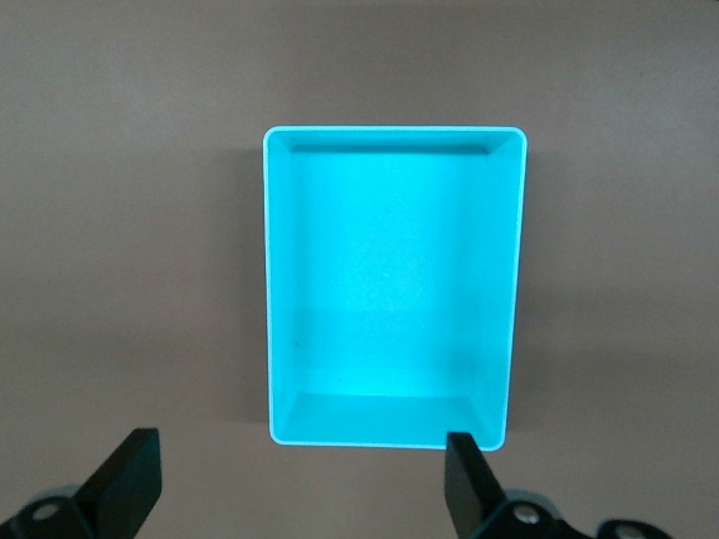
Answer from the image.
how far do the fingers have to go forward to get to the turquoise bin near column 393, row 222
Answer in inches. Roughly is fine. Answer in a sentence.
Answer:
Along where the gripper points, the separation between its tips and the turquoise bin near column 393, row 222 is 16in.
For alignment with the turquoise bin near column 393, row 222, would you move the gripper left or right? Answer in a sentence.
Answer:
Relative to the end effector, the turquoise bin near column 393, row 222 falls on the right.
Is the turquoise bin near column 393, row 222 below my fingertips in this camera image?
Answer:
No.
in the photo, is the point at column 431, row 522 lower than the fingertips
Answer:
Yes.
